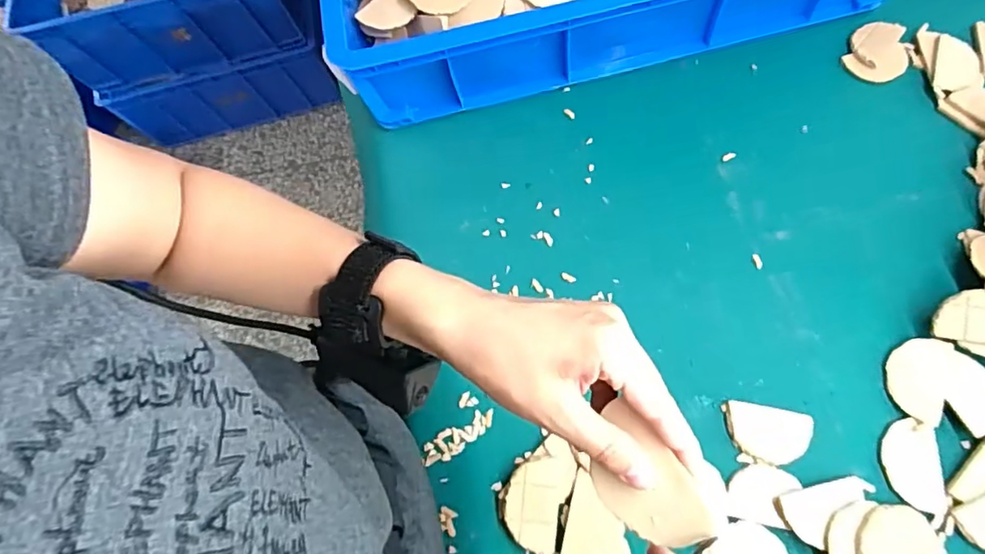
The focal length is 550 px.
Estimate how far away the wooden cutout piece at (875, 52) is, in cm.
61.3
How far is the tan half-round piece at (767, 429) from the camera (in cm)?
45.9
